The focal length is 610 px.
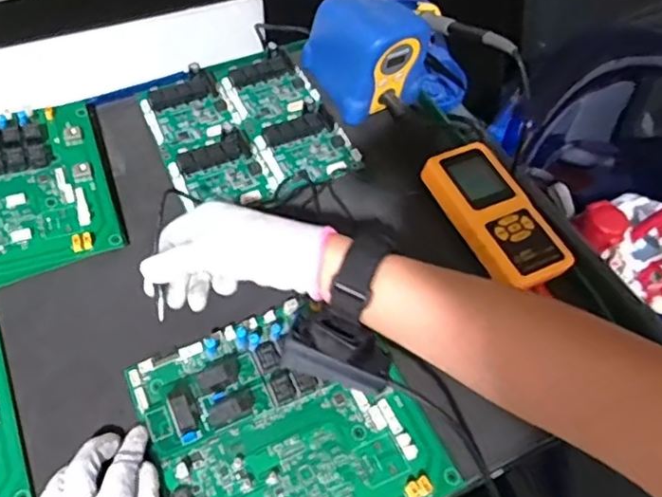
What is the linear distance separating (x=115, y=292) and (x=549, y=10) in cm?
85.1

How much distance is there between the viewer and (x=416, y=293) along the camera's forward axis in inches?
15.01

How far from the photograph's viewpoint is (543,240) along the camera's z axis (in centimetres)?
58.0

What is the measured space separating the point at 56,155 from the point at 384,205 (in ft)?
1.045

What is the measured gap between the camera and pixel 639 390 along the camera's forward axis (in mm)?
329

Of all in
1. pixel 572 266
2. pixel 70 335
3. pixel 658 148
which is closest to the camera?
pixel 70 335

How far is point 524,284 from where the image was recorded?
55.2cm

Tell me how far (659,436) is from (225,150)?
0.407 meters

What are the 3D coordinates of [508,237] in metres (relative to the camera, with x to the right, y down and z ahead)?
(0.152, -0.013, 0.574)

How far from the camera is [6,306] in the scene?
48.1cm

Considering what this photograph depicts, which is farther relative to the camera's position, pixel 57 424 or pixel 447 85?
pixel 447 85

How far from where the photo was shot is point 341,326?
15.95 inches

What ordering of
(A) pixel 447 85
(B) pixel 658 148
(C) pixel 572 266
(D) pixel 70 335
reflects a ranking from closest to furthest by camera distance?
1. (D) pixel 70 335
2. (C) pixel 572 266
3. (A) pixel 447 85
4. (B) pixel 658 148

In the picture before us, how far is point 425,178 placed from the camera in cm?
60.1

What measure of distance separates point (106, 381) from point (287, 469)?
0.151 m

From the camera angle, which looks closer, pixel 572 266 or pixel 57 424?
pixel 57 424

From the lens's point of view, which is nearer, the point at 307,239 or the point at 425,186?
the point at 307,239

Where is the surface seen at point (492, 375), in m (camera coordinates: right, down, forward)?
(0.086, 0.067, 0.370)

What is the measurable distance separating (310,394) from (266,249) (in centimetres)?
13.2

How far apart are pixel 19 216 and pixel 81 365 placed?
0.477 ft

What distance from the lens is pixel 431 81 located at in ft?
2.393

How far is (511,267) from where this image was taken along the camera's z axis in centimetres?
56.0

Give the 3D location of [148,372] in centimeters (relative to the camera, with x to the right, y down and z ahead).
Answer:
(-14.6, 9.7, 48.2)
